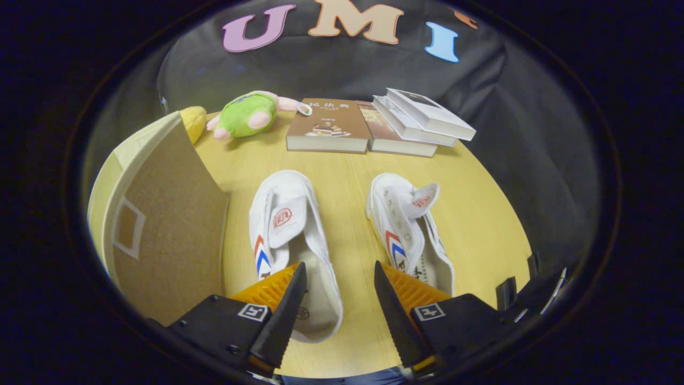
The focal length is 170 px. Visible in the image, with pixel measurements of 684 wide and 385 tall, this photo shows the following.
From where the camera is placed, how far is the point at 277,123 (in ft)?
1.326

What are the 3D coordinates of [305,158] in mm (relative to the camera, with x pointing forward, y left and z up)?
(334, 80, 93)

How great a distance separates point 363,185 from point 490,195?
1.135ft

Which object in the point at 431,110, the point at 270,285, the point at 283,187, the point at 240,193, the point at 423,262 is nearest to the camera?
the point at 270,285

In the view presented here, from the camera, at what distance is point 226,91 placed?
1.544 ft

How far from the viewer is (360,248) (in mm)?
234

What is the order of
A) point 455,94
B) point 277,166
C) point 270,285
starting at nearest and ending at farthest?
point 270,285 → point 277,166 → point 455,94

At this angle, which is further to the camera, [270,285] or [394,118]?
[394,118]

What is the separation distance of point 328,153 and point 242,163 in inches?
7.10

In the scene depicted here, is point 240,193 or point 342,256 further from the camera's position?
point 240,193

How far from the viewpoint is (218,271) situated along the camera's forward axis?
166mm

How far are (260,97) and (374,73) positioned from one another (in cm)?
52.8

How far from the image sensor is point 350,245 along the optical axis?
23.6 cm

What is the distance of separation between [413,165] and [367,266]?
0.271 m

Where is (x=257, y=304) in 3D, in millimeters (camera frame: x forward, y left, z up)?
(75, 52, -71)

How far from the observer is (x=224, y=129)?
275 mm

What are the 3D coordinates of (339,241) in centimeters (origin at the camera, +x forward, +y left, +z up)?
(23.8, 0.9, -6.8)

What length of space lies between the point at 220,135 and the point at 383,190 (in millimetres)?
344

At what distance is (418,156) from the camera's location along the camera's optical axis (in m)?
0.393

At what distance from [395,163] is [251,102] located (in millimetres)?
349

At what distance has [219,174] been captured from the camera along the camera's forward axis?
0.281m

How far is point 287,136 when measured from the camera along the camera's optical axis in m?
0.312

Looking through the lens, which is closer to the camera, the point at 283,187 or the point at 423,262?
the point at 423,262
